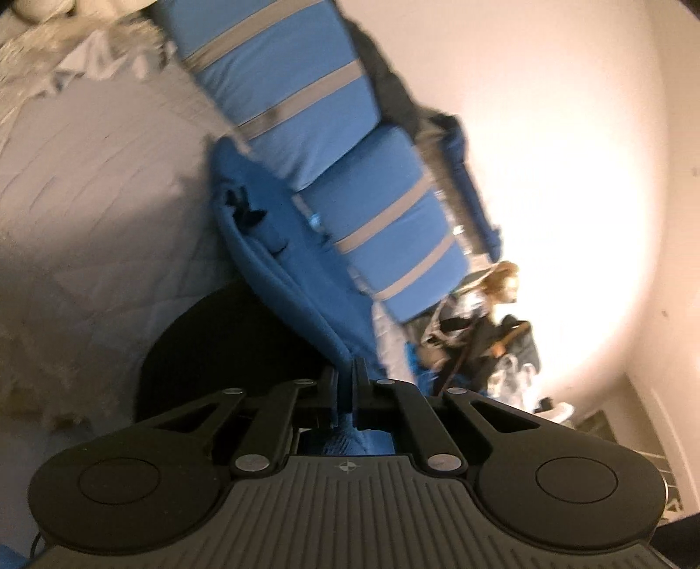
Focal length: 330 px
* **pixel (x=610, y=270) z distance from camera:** 160.4 cm
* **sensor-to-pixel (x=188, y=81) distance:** 47.6 cm
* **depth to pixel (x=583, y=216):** 130.1 cm
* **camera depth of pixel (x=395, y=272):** 91.8 cm
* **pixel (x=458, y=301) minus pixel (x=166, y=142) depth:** 72.3 cm
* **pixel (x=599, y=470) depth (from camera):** 4.6 cm
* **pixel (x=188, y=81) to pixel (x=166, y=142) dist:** 24.4 cm
